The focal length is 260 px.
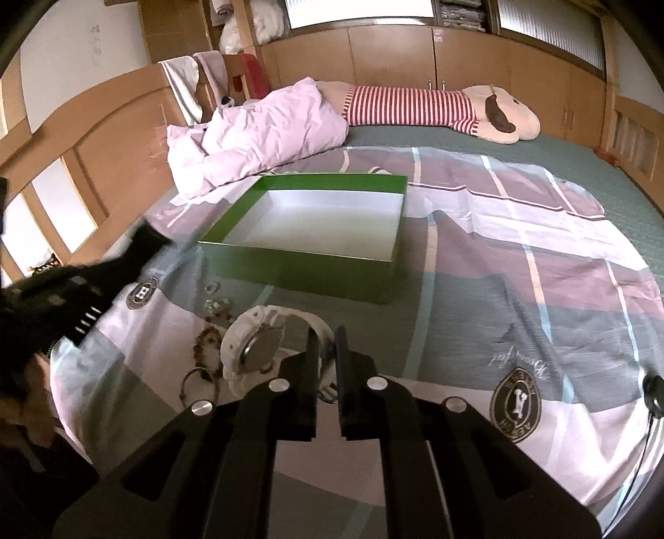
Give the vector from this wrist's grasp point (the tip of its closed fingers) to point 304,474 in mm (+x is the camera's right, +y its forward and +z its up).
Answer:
(-22, 47, -149)

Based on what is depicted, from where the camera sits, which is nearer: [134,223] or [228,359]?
[228,359]

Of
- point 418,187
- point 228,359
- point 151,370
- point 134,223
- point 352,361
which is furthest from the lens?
point 134,223

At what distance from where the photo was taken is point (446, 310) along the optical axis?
0.278 m

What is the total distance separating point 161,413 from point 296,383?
27.7cm

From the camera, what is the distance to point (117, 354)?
0.287 m

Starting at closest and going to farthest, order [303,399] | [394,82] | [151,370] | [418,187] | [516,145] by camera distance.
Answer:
[303,399] → [151,370] → [418,187] → [516,145] → [394,82]

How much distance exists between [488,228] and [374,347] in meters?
0.287

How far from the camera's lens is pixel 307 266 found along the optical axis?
29.3 centimetres

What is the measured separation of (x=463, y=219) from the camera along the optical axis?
38.6cm

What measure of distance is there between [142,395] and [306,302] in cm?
26.6

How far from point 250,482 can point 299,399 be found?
0.115 feet

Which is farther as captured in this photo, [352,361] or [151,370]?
[151,370]

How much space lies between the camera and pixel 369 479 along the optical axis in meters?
0.165

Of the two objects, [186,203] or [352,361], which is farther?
[186,203]

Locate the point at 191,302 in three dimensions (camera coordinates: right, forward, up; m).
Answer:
(-0.208, 0.349, -0.050)

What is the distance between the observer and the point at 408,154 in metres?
0.620

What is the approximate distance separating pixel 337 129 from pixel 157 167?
22.04 inches

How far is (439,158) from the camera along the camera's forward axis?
1.896 ft

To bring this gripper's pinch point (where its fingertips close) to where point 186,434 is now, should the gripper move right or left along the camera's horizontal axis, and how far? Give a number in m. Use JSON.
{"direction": "left", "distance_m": 0.040}

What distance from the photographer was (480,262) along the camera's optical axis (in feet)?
0.997

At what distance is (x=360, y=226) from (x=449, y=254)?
0.147 m

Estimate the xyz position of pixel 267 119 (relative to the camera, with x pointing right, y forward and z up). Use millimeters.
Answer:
(-177, 636, 439)

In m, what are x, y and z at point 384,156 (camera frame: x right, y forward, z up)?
(0.149, 0.625, 0.304)

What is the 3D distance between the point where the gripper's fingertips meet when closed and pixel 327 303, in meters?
0.187

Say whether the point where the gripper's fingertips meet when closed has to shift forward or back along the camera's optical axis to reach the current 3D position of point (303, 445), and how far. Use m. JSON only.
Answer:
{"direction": "forward", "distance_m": 0.068}

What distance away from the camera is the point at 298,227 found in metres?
0.436
